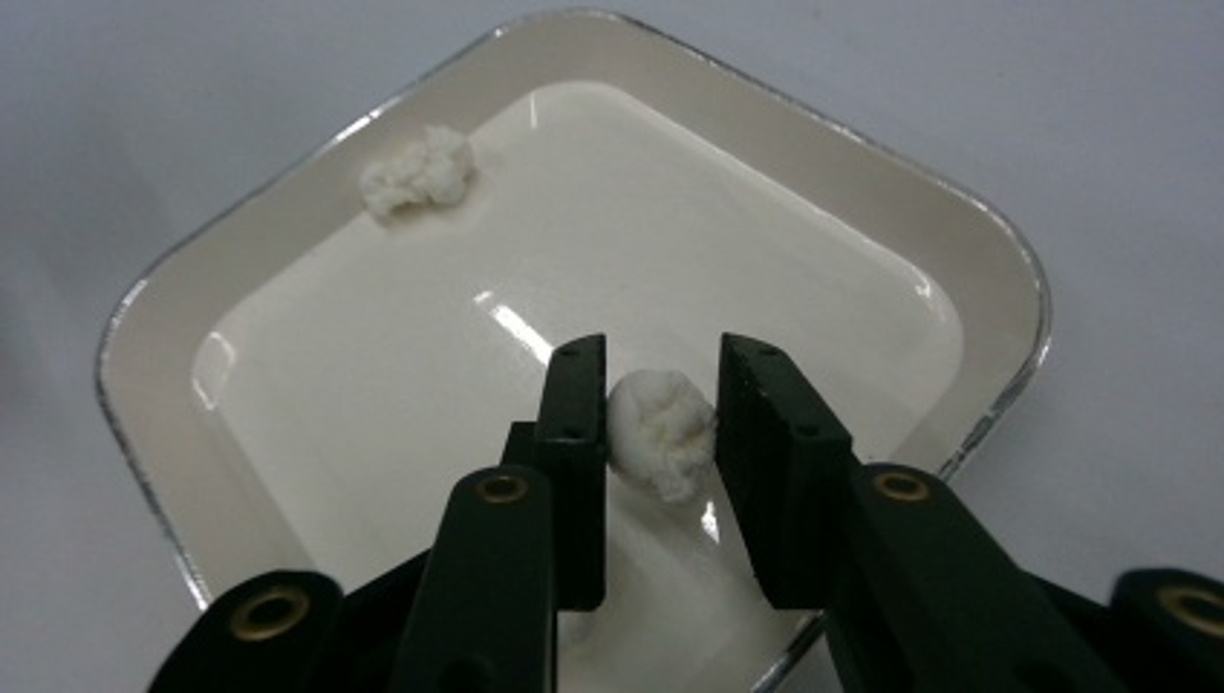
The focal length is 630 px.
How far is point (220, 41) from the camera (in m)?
0.220
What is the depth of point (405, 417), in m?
0.133
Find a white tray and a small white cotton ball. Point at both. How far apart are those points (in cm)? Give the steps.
White tray: at (682, 215), depth ≈ 14.9 cm
Small white cotton ball: at (659, 411), depth ≈ 9.3 cm
Difference in the image plane ≈ 4.2 cm
Depth difference = 14.9 - 9.3 = 5.6 cm
Distance = sqrt(difference in the image plane^2 + depth difference^2) = sqrt(4.2^2 + 5.6^2) = 7.0 cm
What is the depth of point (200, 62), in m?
0.216
